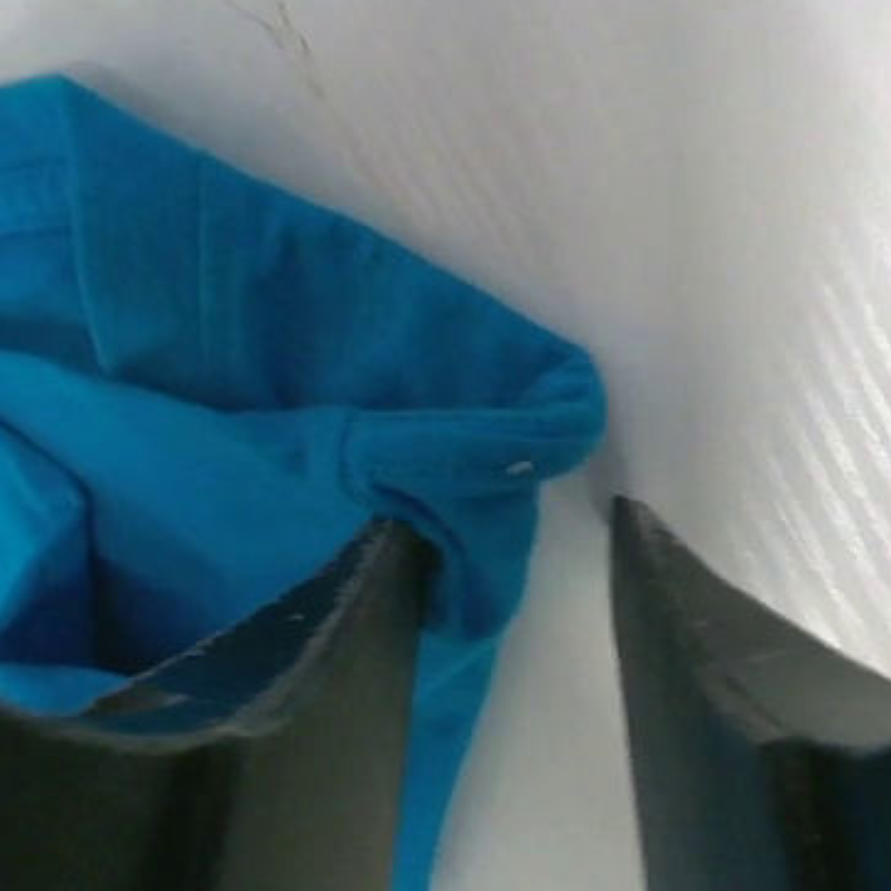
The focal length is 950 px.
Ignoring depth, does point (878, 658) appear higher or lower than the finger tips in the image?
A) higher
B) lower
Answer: B)
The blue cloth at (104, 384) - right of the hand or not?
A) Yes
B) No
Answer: B)
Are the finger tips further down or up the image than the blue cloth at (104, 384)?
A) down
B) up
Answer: A)
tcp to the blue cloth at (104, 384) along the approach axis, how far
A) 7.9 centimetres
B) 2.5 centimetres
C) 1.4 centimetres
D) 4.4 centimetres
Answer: B)
